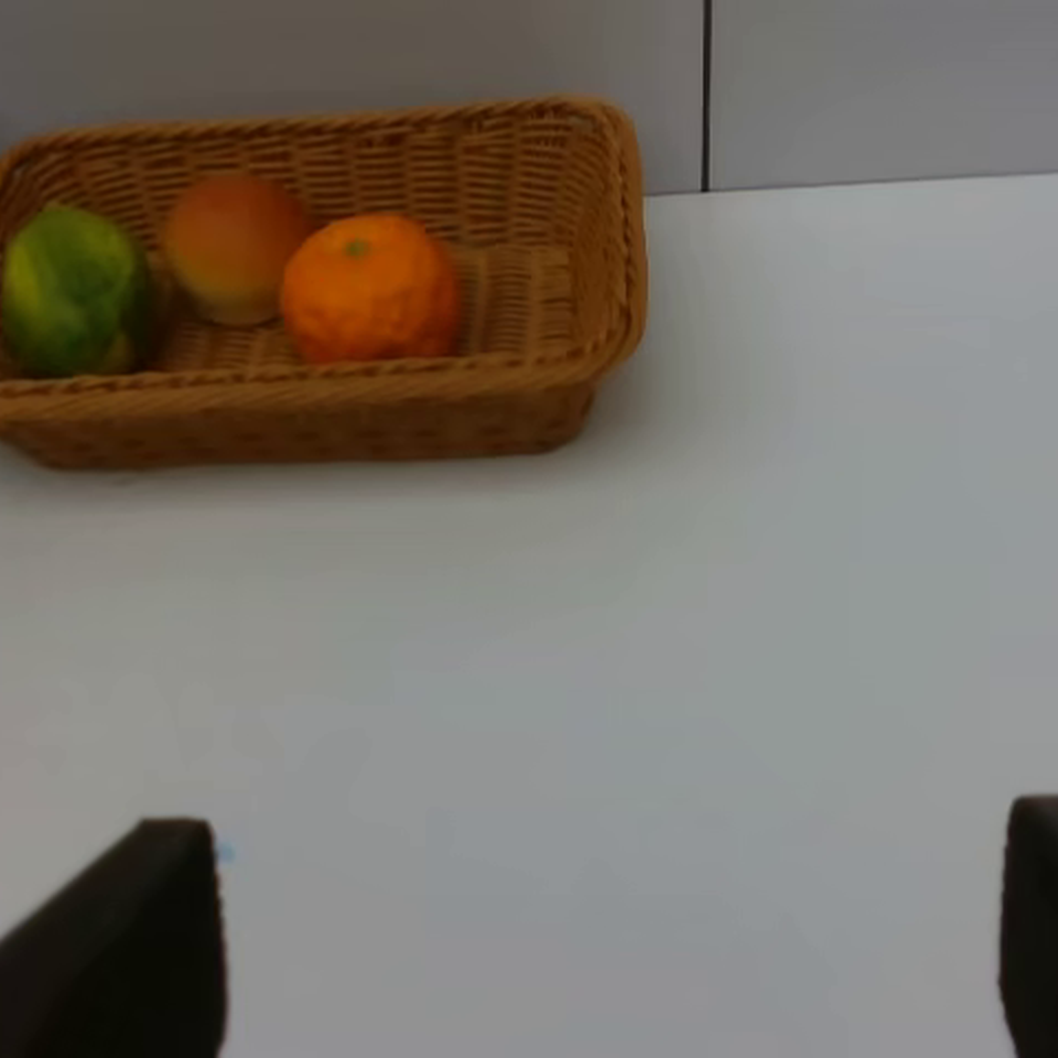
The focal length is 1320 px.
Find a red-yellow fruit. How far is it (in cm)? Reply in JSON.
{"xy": [230, 245], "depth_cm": 58.9}
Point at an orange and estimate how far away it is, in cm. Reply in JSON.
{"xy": [371, 289], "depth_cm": 53.5}
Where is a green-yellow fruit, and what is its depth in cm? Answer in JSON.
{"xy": [78, 289], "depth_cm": 54.0}
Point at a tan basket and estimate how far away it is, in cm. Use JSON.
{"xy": [300, 419], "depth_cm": 52.3}
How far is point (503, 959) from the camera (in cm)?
39.8
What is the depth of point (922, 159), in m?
0.662
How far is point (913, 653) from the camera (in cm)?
46.5
